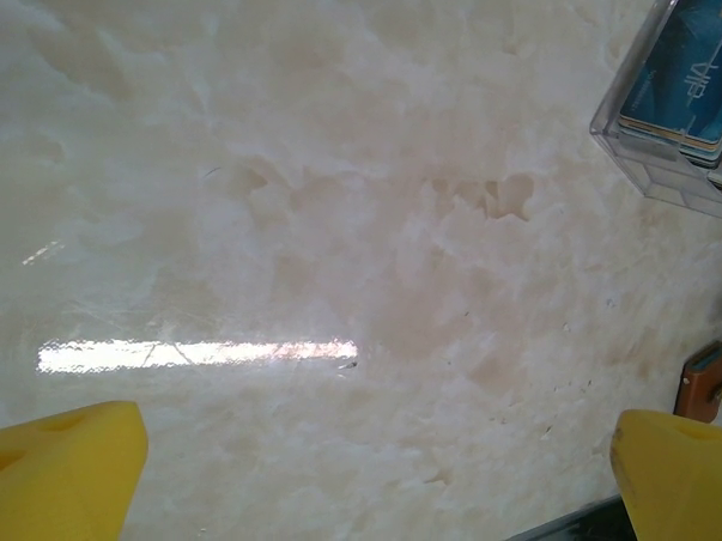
Q: What advance is still needed to bring the fingertips level with the bluish card? Reply in plain English.
A: Still 21.6 centimeters.
Q: Left or right of the claw is the bluish card? Reply in plain English.
A: Hmm, right.
